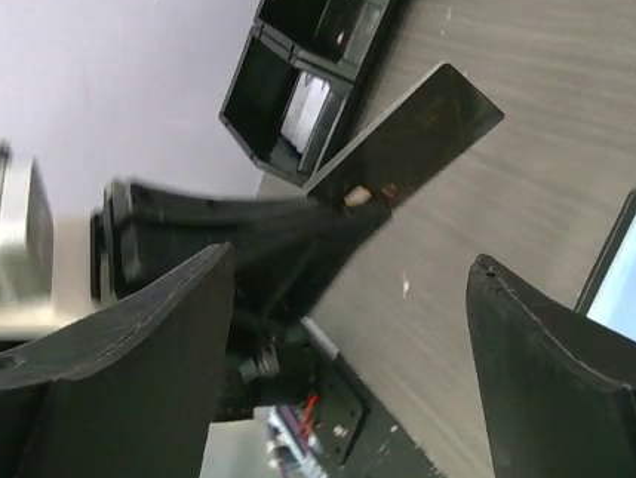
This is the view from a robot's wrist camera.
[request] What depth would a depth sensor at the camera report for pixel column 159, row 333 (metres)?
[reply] 0.099
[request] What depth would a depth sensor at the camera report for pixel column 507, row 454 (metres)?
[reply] 0.111
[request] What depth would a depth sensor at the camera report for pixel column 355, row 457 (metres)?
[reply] 0.532
